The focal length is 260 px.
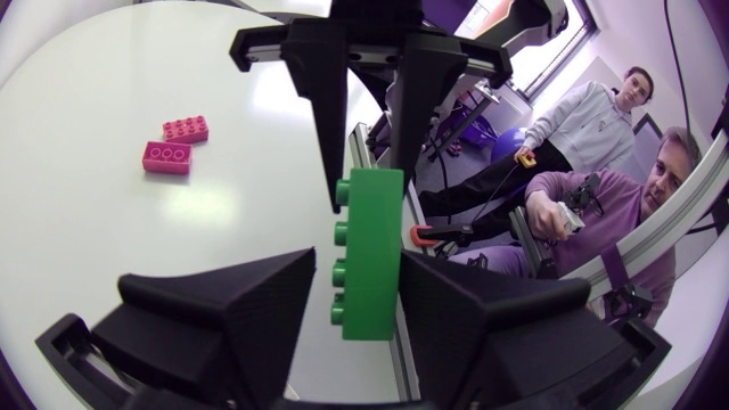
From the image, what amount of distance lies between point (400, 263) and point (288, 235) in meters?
0.205

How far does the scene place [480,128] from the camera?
8.364 ft

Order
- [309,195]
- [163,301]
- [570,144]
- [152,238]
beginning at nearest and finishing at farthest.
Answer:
[163,301]
[152,238]
[309,195]
[570,144]

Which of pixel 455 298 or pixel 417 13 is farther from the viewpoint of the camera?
pixel 417 13

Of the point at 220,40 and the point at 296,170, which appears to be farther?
the point at 220,40

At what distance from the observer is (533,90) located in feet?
9.133

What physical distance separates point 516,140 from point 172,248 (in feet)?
8.484

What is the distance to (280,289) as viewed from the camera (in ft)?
0.299

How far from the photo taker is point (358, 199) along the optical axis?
0.385 feet

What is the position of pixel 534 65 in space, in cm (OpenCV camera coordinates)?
(251.3, -164.6, 262.3)

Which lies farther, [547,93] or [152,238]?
[547,93]

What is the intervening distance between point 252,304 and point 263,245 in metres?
0.220

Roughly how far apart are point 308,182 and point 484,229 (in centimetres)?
114.4

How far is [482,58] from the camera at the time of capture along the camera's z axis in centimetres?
12.5

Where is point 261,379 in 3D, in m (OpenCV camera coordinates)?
(-0.031, 0.066, 0.066)

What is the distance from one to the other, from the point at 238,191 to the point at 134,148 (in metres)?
0.163

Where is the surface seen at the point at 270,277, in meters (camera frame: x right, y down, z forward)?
(-0.028, 0.032, 0.083)

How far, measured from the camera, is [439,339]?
0.069 m

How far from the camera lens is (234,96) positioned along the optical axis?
389 mm

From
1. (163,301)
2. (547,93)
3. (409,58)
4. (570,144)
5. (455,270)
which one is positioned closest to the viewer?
(163,301)

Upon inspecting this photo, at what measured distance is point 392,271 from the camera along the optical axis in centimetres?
10.9

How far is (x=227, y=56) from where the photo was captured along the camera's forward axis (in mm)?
447

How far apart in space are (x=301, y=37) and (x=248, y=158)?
0.257 meters
